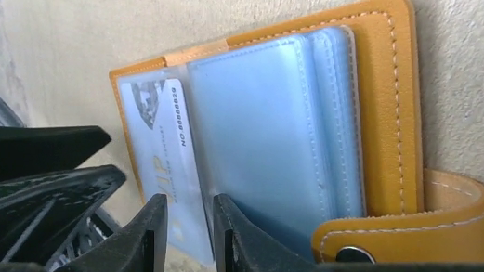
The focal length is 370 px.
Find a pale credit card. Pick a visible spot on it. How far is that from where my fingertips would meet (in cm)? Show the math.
Where the fingertips would meet: at (190, 201), depth ≈ 15.0 cm
Pale credit card: at (154, 107), depth ≈ 16.2 cm
Ahead = object depth − fingertip depth = 16.2 − 15.0 = 1.2 cm
Right of the fingertips ≈ -1.6 cm
Down from the fingertips ≈ -4.0 cm
Total distance = √(ahead² + right² + down²) = √(1.2² + (-1.6)² + (-4.0)²) = 4.5 cm
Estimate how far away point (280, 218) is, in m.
0.115
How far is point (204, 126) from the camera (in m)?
0.135
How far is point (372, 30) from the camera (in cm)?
8.2
